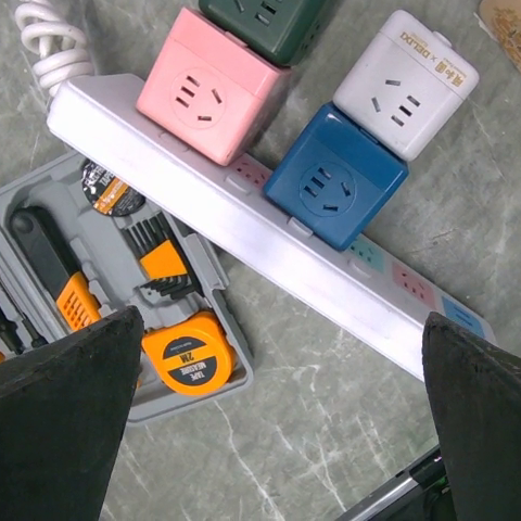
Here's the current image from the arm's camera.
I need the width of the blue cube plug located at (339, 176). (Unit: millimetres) 58 mm
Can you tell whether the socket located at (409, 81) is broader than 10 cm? no
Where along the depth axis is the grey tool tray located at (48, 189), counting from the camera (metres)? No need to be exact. 0.33 m
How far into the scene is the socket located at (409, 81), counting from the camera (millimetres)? 240 mm
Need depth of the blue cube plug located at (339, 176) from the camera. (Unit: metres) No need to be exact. 0.25 m
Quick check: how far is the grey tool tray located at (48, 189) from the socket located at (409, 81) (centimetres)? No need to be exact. 26 cm
